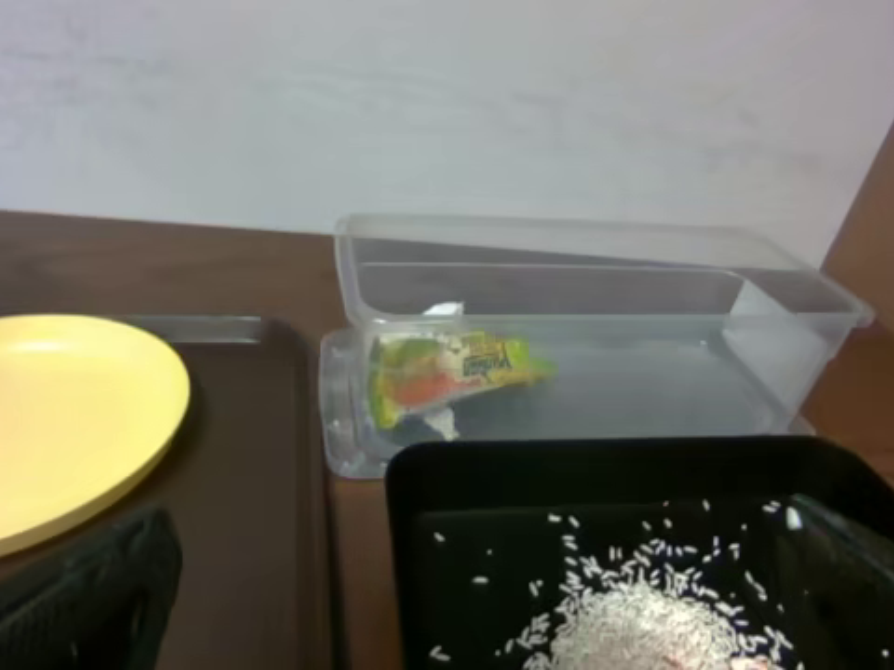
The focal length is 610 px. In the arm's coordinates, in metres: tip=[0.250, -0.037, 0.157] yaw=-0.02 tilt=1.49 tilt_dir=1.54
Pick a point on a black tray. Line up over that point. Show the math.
Black tray: at (235, 482)
Spot straight below the gripper: below the image
Gap right in the image ~ -0.101 m
Gap up in the image ~ 0.168 m
Image right, in the arm's axes = (cos(yaw), sin(yaw)) = (cos(-0.02), sin(-0.02)) = (1.000, -0.020)
Image up, in the arm's axes = (-sin(yaw), cos(yaw)) = (0.020, 1.000)
Move = gap right * image right + gap up * image up = -0.101 * (1.000, -0.020) + 0.168 * (0.020, 1.000) = (-0.098, 0.170) m
Goal = tip + move = (0.250, -0.037) + (-0.098, 0.170) = (0.152, 0.133) m
Distance to move = sqrt((-0.098)**2 + 0.170**2) = 0.196 m
Lined up to begin with (within 0.02 m)? 0.196 >= 0.02, so no
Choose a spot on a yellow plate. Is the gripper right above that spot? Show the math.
Yellow plate: at (32, 402)
Spot straight below the gripper: below the image
Gap right in the image ~ -0.227 m
Gap up in the image ~ 0.206 m
Image right, in the arm's axes = (cos(yaw), sin(yaw)) = (cos(-0.02), sin(-0.02)) = (1.000, -0.020)
Image up, in the arm's axes = (-sin(yaw), cos(yaw)) = (0.020, 1.000)
Move = gap right * image right + gap up * image up = -0.227 * (1.000, -0.020) + 0.206 * (0.020, 1.000) = (-0.223, 0.211) m
Goal = tip + move = (0.250, -0.037) + (-0.223, 0.211) = (0.027, 0.174) m
Distance to move = sqrt((-0.223)**2 + 0.211**2) = 0.307 m
Lined up (within 0.02 m)? 0.307 >= 0.02, so no
